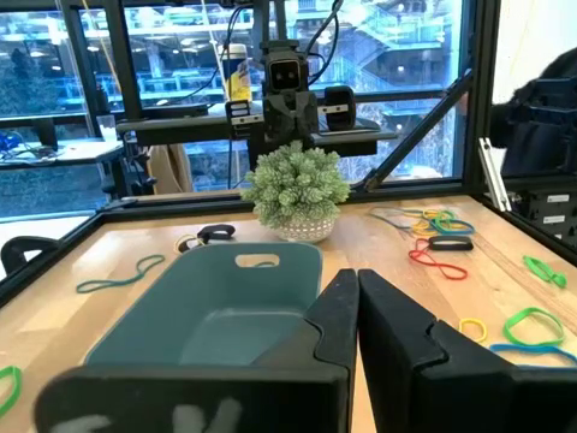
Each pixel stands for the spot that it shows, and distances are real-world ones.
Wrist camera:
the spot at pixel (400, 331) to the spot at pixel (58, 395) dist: 53 mm
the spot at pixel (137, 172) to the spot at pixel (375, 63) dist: 1956 mm
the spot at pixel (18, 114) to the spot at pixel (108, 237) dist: 2821 mm
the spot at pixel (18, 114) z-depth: 2900 mm
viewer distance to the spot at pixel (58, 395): 38 mm
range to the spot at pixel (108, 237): 694 mm
